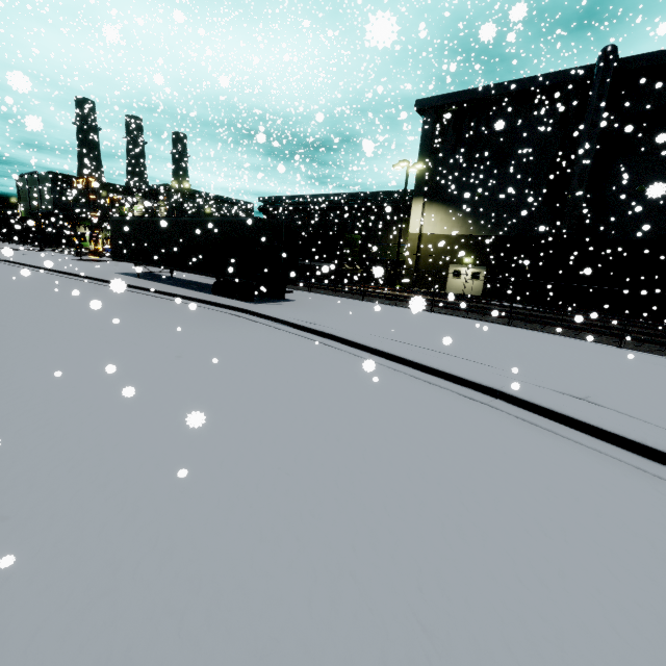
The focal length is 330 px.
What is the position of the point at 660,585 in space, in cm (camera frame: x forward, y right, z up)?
(291, 286, -220)

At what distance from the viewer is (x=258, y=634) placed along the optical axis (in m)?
2.29

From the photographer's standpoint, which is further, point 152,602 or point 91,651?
point 152,602

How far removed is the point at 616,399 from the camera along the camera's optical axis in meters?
6.58

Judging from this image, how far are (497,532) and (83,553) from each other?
379cm

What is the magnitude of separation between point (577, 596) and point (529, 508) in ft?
3.33

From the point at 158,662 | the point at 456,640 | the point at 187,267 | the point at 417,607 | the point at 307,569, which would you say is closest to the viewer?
the point at 158,662

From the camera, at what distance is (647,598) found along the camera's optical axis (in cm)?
277

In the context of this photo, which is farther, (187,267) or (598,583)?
(187,267)

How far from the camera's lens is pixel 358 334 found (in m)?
10.3

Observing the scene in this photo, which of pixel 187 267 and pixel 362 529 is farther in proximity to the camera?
pixel 187 267

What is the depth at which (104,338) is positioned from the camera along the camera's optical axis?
887 centimetres

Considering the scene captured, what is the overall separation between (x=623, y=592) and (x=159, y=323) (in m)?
11.9

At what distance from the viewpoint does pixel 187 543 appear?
9.70 ft

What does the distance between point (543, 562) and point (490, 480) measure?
115 cm

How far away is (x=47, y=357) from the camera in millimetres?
7195

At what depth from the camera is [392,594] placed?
2.64 meters

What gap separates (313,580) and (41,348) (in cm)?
852

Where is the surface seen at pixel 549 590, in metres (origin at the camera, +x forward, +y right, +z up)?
(2.78, 1.81, -2.15)

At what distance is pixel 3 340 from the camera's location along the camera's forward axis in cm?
808

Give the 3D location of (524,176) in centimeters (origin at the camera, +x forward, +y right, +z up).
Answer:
(2523, 1455, 1187)

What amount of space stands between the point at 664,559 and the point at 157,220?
22.1 metres

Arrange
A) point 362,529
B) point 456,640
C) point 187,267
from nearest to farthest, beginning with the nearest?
point 456,640 < point 362,529 < point 187,267
